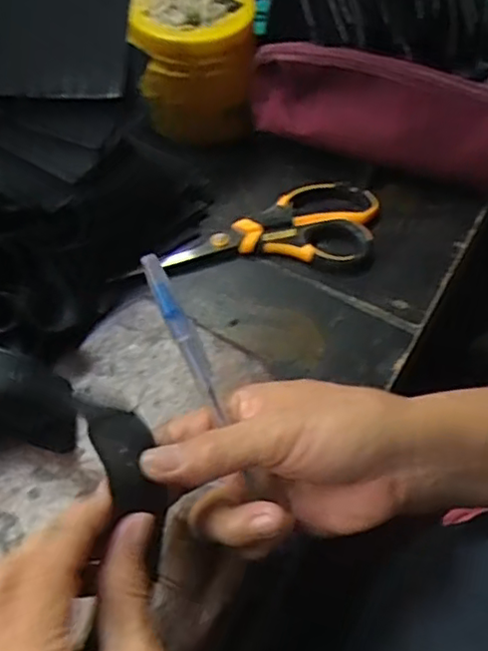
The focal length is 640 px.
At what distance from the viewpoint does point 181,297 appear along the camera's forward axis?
446mm

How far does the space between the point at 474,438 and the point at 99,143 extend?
0.942ft

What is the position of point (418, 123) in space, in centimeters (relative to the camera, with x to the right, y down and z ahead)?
(12.6, -14.5, 47.3)

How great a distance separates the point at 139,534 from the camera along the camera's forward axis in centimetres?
24.4

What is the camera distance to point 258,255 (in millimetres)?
475

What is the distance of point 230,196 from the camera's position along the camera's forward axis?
0.513 m

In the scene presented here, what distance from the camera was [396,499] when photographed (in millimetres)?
279

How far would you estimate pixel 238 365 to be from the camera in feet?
1.288

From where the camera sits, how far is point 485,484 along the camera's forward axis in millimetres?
292

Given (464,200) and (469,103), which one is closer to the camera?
(469,103)

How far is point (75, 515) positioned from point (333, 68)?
365 millimetres

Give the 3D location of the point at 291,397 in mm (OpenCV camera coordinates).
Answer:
(21, 32, 286)

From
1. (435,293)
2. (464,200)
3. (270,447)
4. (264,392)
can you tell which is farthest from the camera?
(464,200)

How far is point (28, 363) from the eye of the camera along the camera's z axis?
1.151 ft

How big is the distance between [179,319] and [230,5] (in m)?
0.310

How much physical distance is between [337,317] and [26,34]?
253mm

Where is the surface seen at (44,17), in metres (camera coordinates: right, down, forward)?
(-0.115, -0.177, 0.397)

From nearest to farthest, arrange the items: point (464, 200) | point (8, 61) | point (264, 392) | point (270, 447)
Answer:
point (270, 447), point (264, 392), point (8, 61), point (464, 200)

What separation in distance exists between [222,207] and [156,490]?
0.290m

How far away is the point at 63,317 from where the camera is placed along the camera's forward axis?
381 millimetres

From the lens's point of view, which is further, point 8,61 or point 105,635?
point 8,61

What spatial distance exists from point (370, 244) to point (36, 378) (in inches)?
9.99

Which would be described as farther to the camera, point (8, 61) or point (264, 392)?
point (8, 61)
